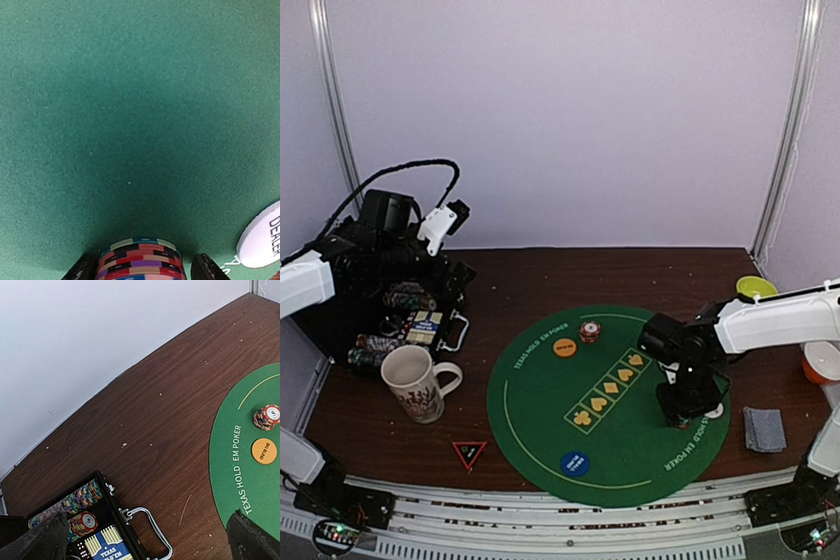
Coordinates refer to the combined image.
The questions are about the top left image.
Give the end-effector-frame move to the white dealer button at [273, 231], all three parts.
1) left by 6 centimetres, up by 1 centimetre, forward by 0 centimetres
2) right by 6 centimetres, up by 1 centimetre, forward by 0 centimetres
2
